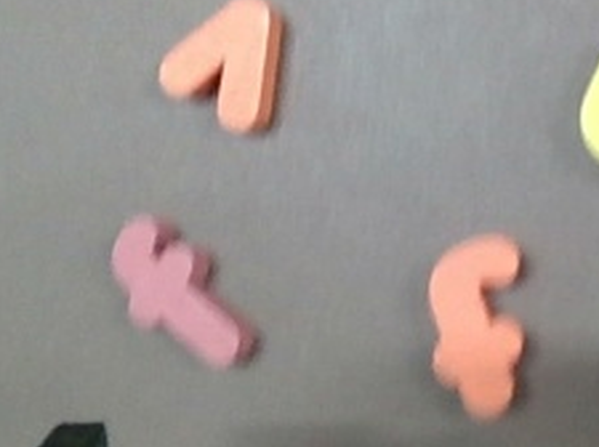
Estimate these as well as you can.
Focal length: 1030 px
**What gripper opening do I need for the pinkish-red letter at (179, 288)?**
around 1.7 cm

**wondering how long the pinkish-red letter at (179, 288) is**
around 3.4 cm

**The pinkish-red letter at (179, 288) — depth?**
around 20.2 cm

